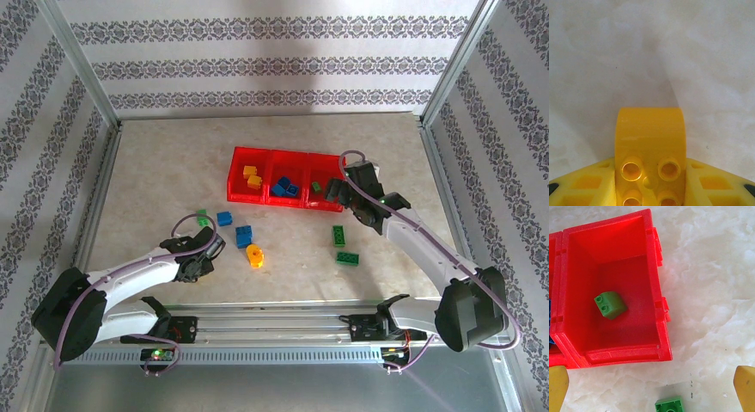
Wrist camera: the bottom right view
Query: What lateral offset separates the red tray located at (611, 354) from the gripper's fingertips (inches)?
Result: Left: 1.9in
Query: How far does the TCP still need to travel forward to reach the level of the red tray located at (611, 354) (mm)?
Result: Approx. 94mm
